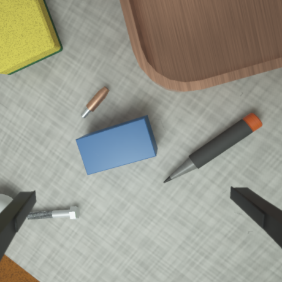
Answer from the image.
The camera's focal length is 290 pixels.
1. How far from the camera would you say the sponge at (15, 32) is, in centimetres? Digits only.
26.0
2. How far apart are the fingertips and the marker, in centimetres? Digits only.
13.8
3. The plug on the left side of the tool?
yep
